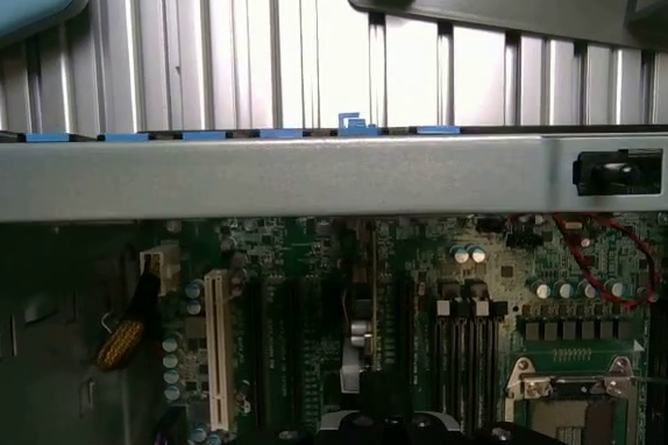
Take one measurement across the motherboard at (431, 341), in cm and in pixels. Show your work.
Real size ≈ 27.3 cm
Opposite edges: (163, 341), (649, 341)
Size in the image = 649 - 163 = 486 px
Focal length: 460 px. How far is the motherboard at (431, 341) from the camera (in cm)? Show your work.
Depth = focal length · real size / size in the image = 460 · 27.3 / 486 = 25.8 cm
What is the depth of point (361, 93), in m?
0.262
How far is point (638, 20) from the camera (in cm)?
25.1
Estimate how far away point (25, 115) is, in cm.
25.9
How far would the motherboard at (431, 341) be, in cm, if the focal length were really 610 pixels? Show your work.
Depth = focal length · real size / size in the image = 610 · 27.3 / 486 = 34.3 cm
